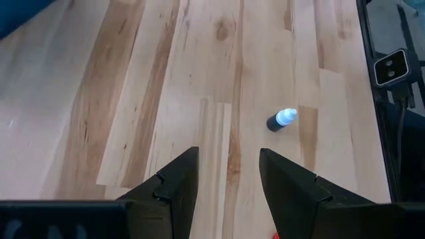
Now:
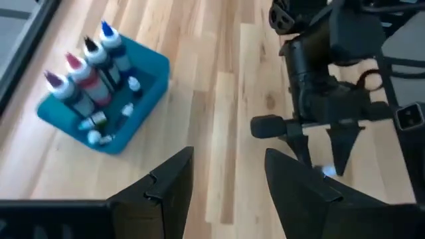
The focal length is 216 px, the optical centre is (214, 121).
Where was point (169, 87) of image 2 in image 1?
out of view
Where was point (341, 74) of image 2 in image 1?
[316, 15]
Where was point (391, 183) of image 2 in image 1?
[360, 147]
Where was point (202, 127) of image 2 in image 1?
[115, 50]
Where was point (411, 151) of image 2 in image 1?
[385, 111]
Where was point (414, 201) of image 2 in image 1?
[382, 170]
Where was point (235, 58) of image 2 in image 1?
out of view
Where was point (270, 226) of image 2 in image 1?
[198, 194]
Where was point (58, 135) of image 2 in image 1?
out of view
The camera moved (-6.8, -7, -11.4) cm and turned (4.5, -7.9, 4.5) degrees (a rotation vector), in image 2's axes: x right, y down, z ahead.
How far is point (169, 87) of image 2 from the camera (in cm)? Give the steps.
In image 1: out of view, so can't triangulate
Depth ≈ 42.7 cm
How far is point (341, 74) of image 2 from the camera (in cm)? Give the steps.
In image 1: (316, 15)
Lens distortion: small
Corrected for the turn = (316, 15) rotated by (-4.5, 7.9, -4.5) degrees = (342, 19)
Disparity in y = 19 - 74 = -55 px
Pixels from centre = 19 - 121 = -102 px
Depth = (focal length · move down - pixels from centre · move ahead) / disparity = (216 · (-7) - (-102) · (-11.4)) / (-55) = (-1512 - 1162.8) / (-55) = -2674.8 / (-55) = 48.6 cm
